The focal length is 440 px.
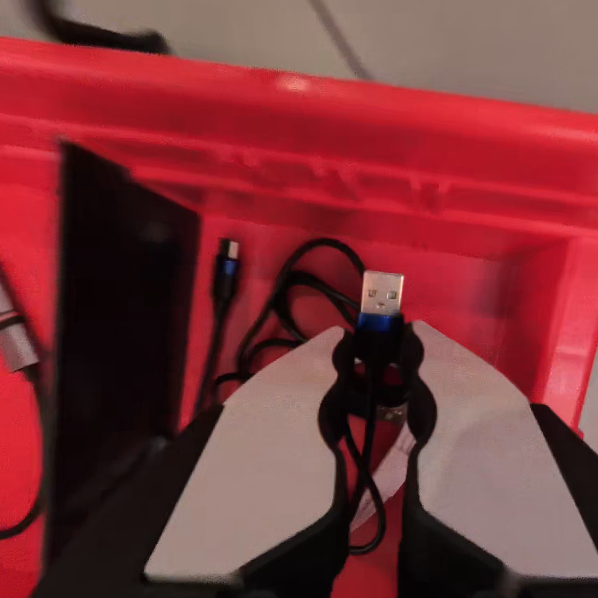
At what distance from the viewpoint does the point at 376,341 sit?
5.18 inches

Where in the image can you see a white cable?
(388, 469)

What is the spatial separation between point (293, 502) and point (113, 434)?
11.1 cm

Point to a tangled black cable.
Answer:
[286, 293]

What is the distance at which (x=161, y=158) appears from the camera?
13.5cm

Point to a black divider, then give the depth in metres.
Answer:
[121, 322], 0.158 metres

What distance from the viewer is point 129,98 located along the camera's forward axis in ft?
0.341

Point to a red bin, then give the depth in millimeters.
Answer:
(308, 106), 88 millimeters

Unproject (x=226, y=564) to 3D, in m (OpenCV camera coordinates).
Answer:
(-0.010, 0.039, 0.061)

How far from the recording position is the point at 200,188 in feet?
0.506

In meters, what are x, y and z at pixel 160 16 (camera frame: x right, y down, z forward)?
(-0.050, -0.109, 0.210)

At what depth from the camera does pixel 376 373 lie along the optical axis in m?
0.133

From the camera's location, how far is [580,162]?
3.18 inches

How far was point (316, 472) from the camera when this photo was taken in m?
0.075

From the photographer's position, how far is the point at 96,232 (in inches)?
5.64
